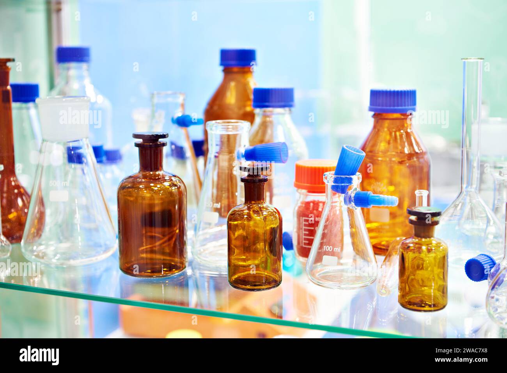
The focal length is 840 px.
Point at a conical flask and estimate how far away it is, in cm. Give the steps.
Location: (67, 190)
Opposite edges: (64, 98), (70, 263)
Apparent span = √((70 − 64)² + (263 − 98)²) = 165 px
Real span ≈ 17.5 cm
Distance = focal length × real span / apparent span = 840 × 17.5 / 165 = 89.1 cm
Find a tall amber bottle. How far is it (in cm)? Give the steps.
Location: (392, 165)
Opposite edges: (385, 253), (397, 91)
Apparent span = √((397 − 385)² + (253 − 91)²) = 162 px
Real span ≈ 16.9 cm
Distance = focal length × real span / apparent span = 840 × 16.9 / 162 = 87.6 cm
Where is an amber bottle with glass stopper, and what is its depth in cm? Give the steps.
Location: (152, 214)
Opposite edges: (151, 132), (153, 276)
Apparent span = √((153 − 151)² + (276 − 132)²) = 144 px
Real span ≈ 14.2 cm
Distance = focal length × real span / apparent span = 840 × 14.2 / 144 = 82.8 cm
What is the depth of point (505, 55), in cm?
103.8
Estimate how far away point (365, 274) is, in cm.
80.8
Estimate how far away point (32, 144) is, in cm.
100.6
